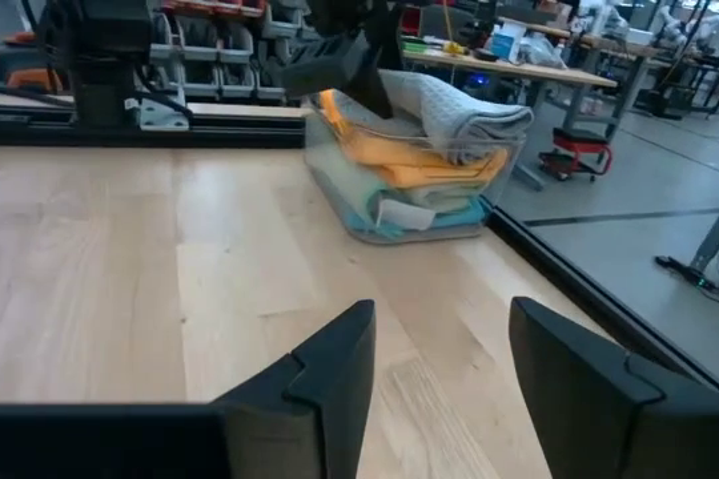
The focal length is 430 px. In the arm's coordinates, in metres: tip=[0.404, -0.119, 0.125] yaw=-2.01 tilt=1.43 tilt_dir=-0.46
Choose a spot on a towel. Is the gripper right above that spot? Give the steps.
Towel: at (461, 121)
Where the gripper would land: below the picture
Error right in the picture: about 0.037 m
Error up in the picture: about 0.248 m
Picture right, in the arm's axes = (cos(yaw), sin(yaw)) = (cos(-2.01), sin(-2.01)) = (-0.425, -0.905)
Picture up, in the arm's axes = (-sin(yaw), cos(yaw)) = (0.905, -0.425)
Move = error right * picture right + error up * picture up = 0.037 * (-0.425, -0.905) + 0.248 * (0.905, -0.425) = (0.209, -0.139) m
New position = tip + move = (0.404, -0.119) + (0.209, -0.139) = (0.613, -0.258) m
Length of the move = sqrt(0.209^2 + (-0.139)^2) = 0.251 m
Lined up (within 0.02 m)? 0.251 >= 0.02, so no
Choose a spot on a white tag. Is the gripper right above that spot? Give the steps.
White tag: at (412, 217)
Where the gripper would land: below the picture
Error right in the picture: about 0.015 m
Error up in the picture: about 0.262 m
Picture right, in the arm's axes = (cos(yaw), sin(yaw)) = (cos(-2.01), sin(-2.01)) = (-0.425, -0.905)
Picture up, in the arm's axes = (-sin(yaw), cos(yaw)) = (0.905, -0.425)
Move = error right * picture right + error up * picture up = 0.015 * (-0.425, -0.905) + 0.262 * (0.905, -0.425) = (0.231, -0.125) m
New position = tip + move = (0.404, -0.119) + (0.231, -0.125) = (0.635, -0.244) m
Length of the move = sqrt(0.231^2 + (-0.125)^2) = 0.263 m
Lined up (within 0.02 m)? 0.263 >= 0.02, so no
